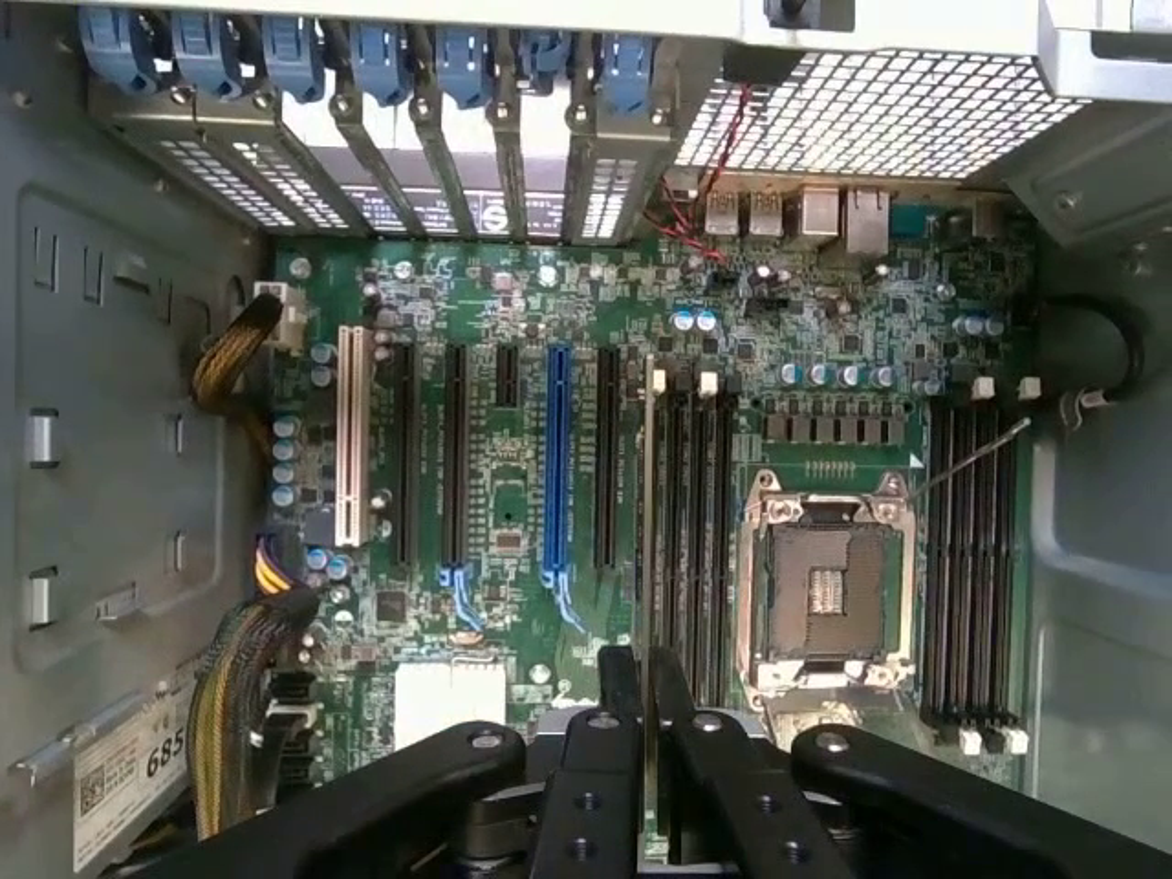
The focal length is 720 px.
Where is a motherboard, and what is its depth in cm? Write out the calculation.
Pixel: (552, 453)
Endpoints: (270, 496), (1023, 494)
Size in the image = sqrt((1023 - 270)**2 + (496 - 494)**2) = 753 px
True size ~ 31.6 cm
Distance from the camera = focal length * true size / size in the image = 720 * 31.6 / 753 = 30.2 cm
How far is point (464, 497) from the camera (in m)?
0.291
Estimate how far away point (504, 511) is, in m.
0.299
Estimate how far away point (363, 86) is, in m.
0.176
